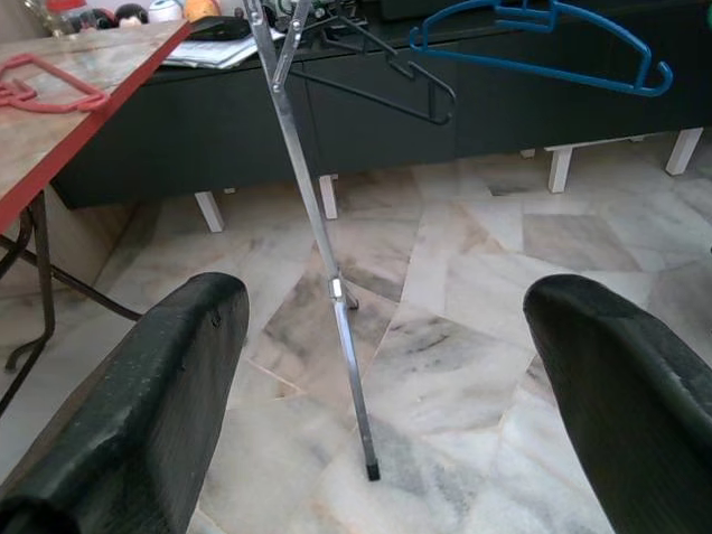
<question>Which of the spot at pixel <402, 472> or the spot at pixel <195, 345> is the shorter distance from the camera?</question>
<answer>The spot at pixel <195, 345>.</answer>
<question>depth of the spot at pixel <283, 410></question>
<answer>39.3 inches.</answer>
<question>What's the depth of the spot at pixel <696, 331> in this frame?</question>
<answer>40.3 inches.</answer>
